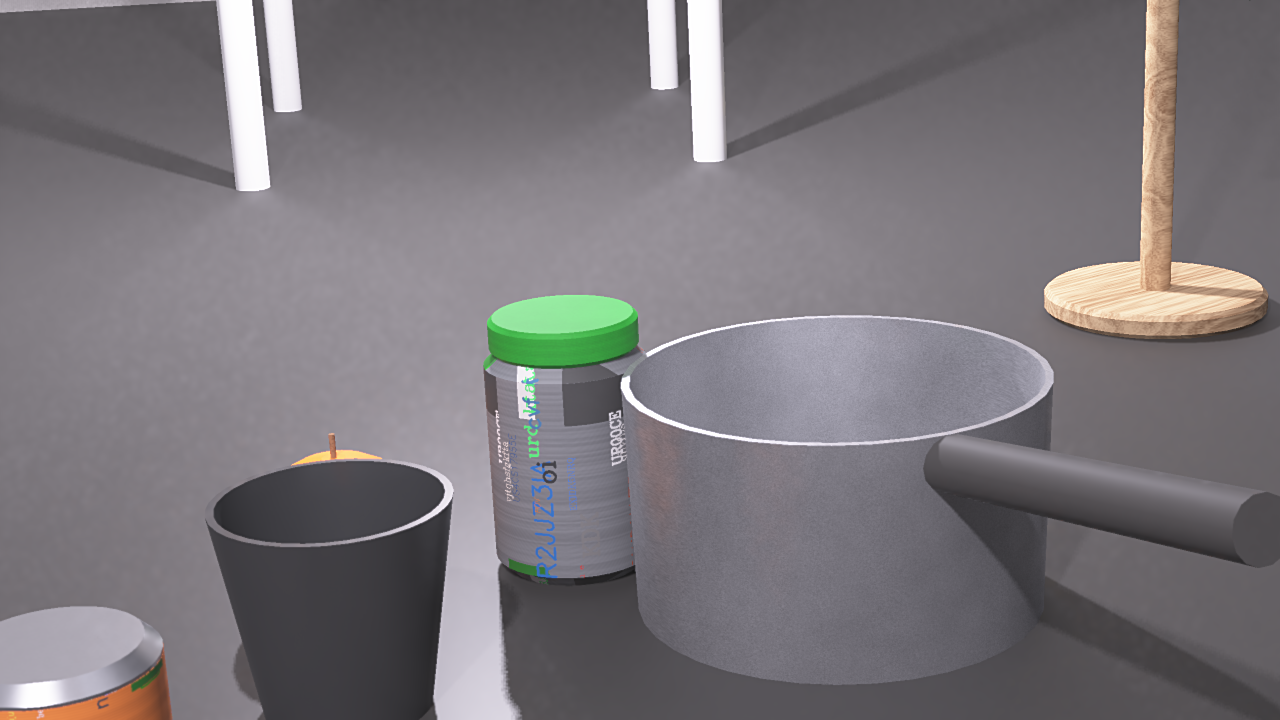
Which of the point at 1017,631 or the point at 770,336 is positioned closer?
the point at 1017,631

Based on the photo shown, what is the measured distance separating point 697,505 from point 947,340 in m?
0.167

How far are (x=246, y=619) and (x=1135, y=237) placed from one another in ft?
2.741

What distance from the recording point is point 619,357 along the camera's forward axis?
839 mm

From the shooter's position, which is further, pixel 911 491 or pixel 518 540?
pixel 518 540

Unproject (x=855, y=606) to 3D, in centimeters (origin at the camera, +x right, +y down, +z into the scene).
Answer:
(7.9, 9.0, 74.8)

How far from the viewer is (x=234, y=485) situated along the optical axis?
0.757 metres

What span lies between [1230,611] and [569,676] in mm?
262

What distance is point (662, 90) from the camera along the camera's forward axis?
2.054 m

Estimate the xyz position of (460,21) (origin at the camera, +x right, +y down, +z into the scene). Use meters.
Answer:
(-0.232, -0.438, 2.643)

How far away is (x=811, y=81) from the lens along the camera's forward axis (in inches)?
81.28

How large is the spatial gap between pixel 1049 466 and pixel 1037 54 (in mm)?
1567

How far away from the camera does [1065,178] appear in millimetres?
1574

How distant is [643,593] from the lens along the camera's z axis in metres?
0.812

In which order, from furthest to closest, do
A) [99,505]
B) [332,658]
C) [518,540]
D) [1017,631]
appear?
1. [99,505]
2. [518,540]
3. [1017,631]
4. [332,658]

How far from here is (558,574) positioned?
85.1cm

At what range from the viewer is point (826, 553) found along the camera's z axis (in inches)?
29.20
